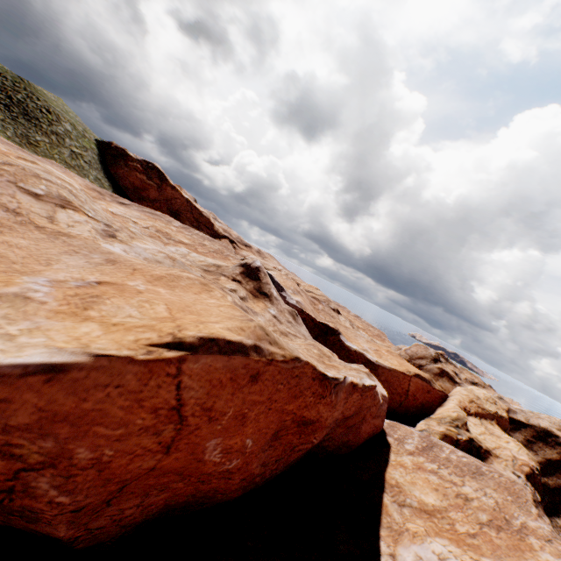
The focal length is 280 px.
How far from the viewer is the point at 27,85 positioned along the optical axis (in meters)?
41.0

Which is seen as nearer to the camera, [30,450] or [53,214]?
[30,450]

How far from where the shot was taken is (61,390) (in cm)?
541

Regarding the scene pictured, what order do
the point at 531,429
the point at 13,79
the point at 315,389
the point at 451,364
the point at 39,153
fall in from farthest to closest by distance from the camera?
the point at 451,364 → the point at 13,79 → the point at 531,429 → the point at 39,153 → the point at 315,389

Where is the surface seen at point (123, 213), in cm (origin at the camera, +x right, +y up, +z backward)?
(-1679, 716, -2994)

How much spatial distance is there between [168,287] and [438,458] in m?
21.2

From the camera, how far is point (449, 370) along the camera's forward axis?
48.5 meters

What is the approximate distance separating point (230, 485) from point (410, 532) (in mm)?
10494

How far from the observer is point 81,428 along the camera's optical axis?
6.00 meters

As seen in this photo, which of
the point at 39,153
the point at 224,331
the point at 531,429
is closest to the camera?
the point at 224,331

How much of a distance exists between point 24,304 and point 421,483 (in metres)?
22.0

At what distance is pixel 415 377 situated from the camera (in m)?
32.0

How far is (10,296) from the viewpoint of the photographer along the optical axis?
6.95 metres

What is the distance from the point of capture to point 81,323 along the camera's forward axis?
6828 millimetres

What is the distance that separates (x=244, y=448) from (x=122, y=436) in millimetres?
4402

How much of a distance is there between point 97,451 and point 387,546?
14765mm

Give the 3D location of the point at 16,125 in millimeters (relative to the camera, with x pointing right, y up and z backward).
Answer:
(-31593, 18495, -33531)

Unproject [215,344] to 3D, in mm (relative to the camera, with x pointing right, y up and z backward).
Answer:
(-1791, -1743, -7691)

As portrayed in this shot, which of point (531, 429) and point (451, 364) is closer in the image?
point (531, 429)

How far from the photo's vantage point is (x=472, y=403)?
3231 centimetres

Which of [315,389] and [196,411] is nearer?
[196,411]

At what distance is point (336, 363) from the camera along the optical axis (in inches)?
723

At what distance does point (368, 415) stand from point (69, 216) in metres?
21.6
